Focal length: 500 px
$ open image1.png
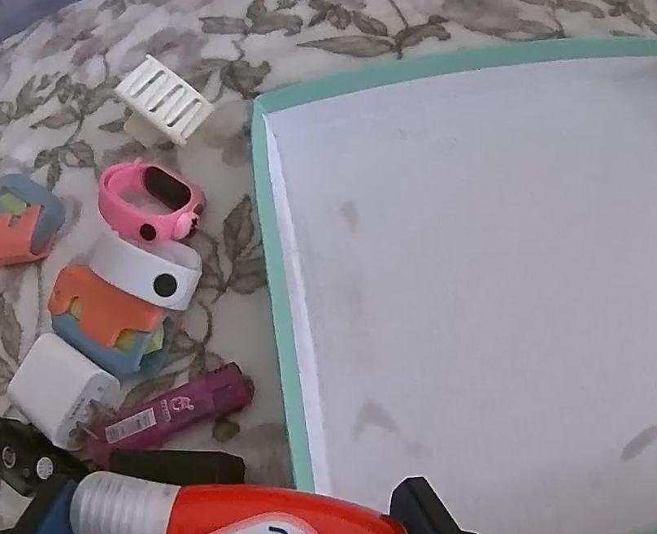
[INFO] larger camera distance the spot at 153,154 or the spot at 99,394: the spot at 153,154
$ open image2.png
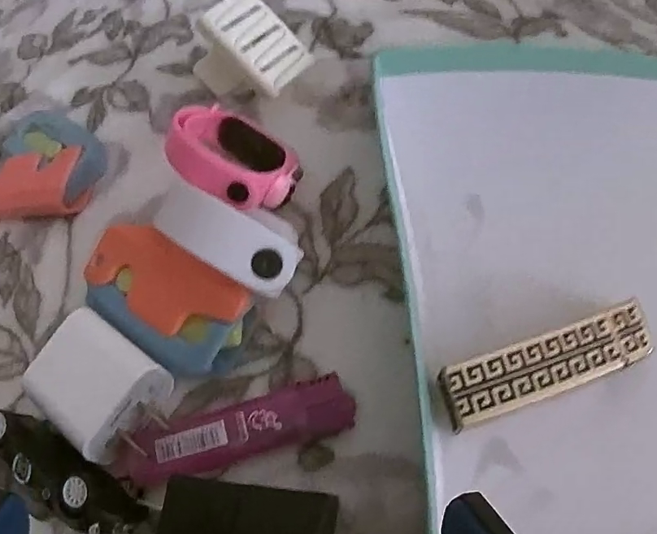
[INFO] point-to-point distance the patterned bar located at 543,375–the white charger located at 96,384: 15.0 cm
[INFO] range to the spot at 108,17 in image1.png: 38.2 cm
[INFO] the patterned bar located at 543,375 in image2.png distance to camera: 15.0 cm
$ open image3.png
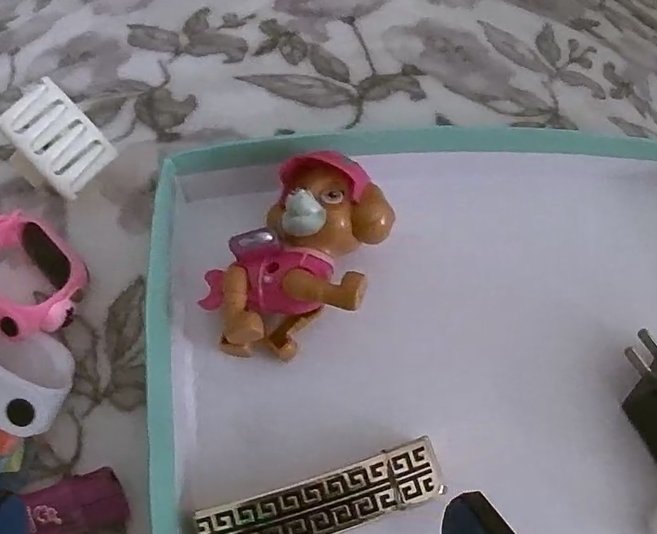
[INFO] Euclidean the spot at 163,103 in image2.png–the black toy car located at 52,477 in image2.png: 19.5 cm
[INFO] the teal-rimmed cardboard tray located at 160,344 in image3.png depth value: 15.4 cm
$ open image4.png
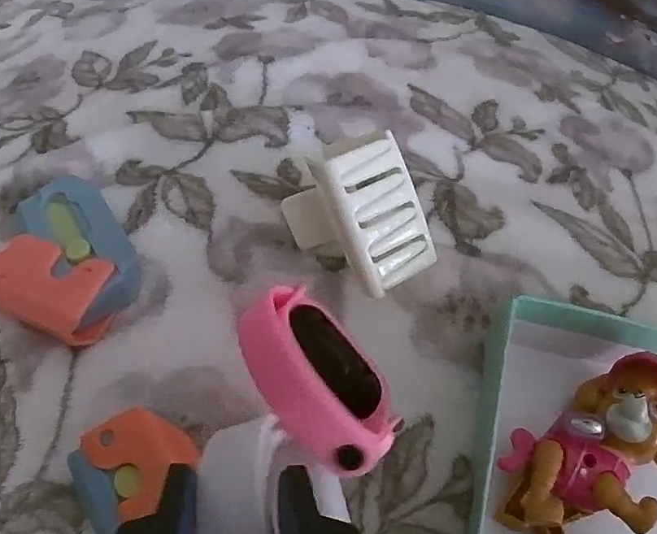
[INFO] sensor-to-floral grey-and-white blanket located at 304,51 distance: 28.3 cm
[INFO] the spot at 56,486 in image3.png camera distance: 14.4 cm
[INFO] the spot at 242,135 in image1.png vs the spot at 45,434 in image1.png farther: the spot at 242,135 in image1.png
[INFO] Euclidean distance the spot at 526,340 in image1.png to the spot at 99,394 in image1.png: 19.2 cm
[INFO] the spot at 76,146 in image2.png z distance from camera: 21.6 cm
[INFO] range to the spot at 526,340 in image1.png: 19.8 cm
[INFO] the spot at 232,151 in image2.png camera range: 21.9 cm
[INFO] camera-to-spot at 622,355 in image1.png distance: 18.8 cm
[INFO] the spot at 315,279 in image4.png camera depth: 19.4 cm
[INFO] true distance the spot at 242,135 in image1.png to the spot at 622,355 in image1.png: 22.5 cm
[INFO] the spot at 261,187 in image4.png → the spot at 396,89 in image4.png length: 10.5 cm
